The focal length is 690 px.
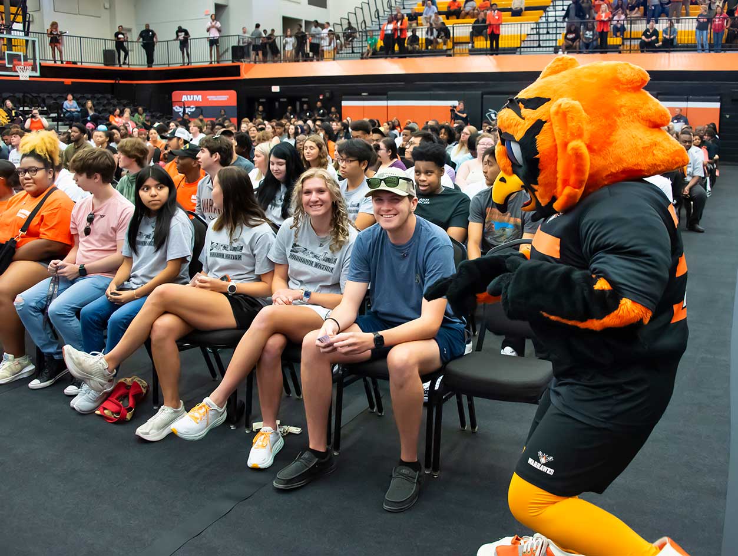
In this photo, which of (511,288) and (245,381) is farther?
(245,381)

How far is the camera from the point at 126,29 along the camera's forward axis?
2527cm

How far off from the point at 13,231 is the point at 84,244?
53 cm

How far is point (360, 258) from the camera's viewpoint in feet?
9.96

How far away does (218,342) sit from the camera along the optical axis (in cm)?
338

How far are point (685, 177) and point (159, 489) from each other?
27.2ft

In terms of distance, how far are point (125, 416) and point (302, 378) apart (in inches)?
44.9

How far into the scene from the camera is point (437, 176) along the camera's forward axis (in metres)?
4.54

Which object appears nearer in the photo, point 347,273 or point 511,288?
point 511,288

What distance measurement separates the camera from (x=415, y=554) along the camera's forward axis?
2.36m

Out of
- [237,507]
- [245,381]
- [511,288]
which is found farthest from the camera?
[245,381]

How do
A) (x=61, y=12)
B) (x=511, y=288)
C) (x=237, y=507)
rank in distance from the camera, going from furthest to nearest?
(x=61, y=12), (x=237, y=507), (x=511, y=288)

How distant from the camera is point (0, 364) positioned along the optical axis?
13.6 feet

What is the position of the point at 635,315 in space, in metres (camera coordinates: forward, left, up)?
(1.50, -0.58, -0.08)

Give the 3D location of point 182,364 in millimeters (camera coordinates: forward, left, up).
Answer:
(4289, 1149, -535)

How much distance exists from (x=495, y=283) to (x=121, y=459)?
2.12m

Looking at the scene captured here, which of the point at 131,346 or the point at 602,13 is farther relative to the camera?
the point at 602,13

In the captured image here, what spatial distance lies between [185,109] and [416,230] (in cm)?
1949

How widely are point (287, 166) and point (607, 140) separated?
10.9 ft

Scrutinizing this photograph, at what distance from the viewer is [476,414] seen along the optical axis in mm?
3521

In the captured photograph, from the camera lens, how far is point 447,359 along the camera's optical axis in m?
2.88

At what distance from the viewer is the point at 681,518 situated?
2.52 m

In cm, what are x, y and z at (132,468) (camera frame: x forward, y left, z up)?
(300, 102, -82)
